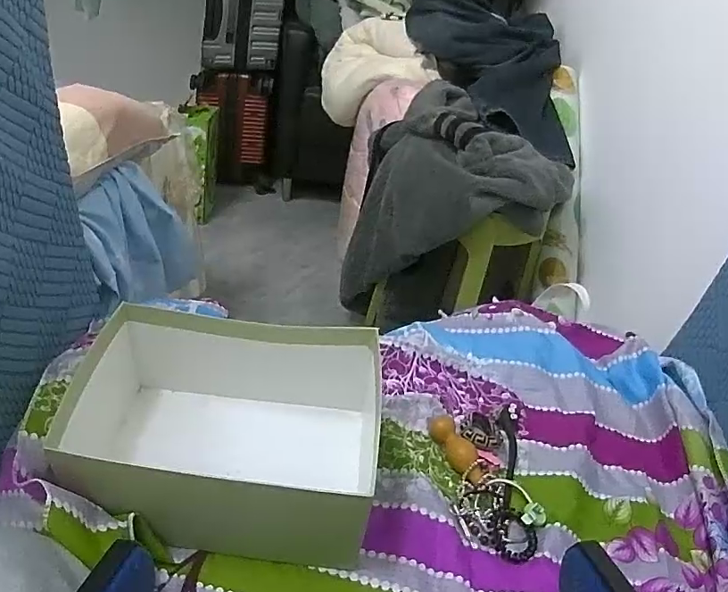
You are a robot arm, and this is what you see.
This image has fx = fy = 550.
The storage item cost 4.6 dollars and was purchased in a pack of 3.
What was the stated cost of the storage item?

The stated cost of the storage item was 4.6 dollars.

Tell me the distance between the camera and pixel 355,372.

Its depth is about 0.507 m.

Of pixel 207,356 and pixel 86,29, which is a longer way from the camera?

That's pixel 86,29.

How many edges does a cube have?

A cube has twelve edges.

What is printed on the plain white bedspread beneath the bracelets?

The fabric beneath the bracelets is not plain white; it has multicoloured stripes with floral patterns.

From where this photo was taken, how far away is the box at 225,480?

That's 0.336 m.

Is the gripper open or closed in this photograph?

The gripper is open, as its two jaws are spread wide apart.

Tell me the distance between the camera and the jewelry at 488,485.

Estimated at 0.490 m.

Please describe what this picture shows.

The picture shows an empty, open-topped box with a pale green exterior beside a pile of bracelets and beads on a colourful striped fabric, with suitcases and heaped clothing in the background.

